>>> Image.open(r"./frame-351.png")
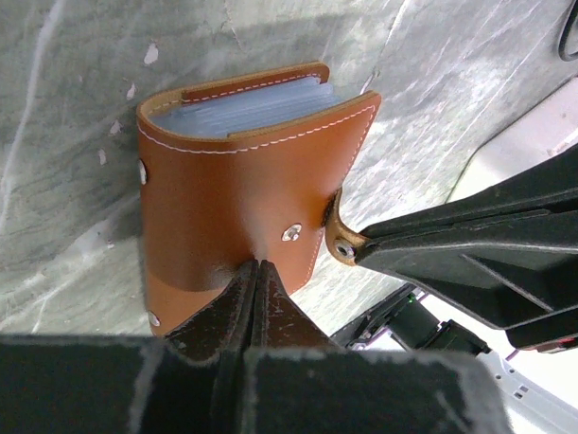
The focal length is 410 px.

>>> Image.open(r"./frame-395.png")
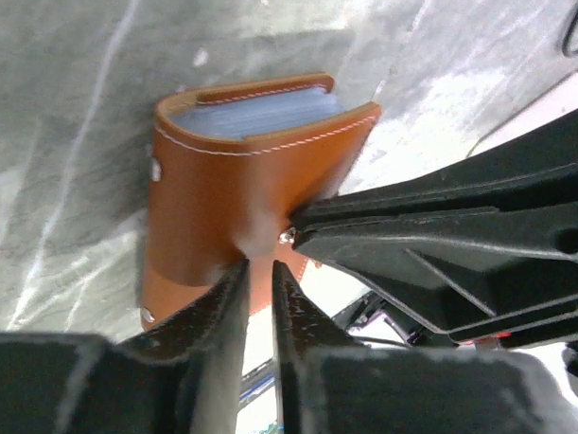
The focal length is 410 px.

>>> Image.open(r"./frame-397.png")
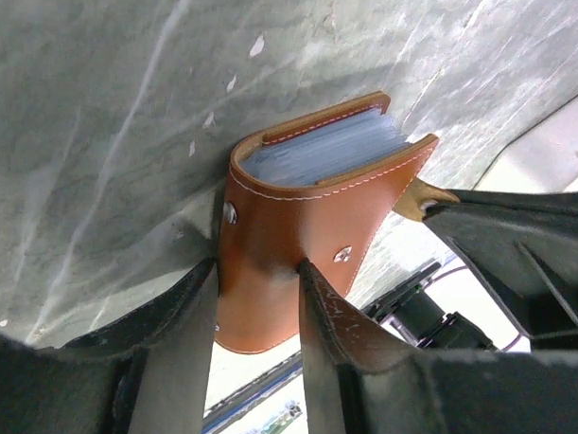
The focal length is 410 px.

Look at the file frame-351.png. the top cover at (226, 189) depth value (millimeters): 107
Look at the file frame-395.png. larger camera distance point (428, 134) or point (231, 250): point (428, 134)
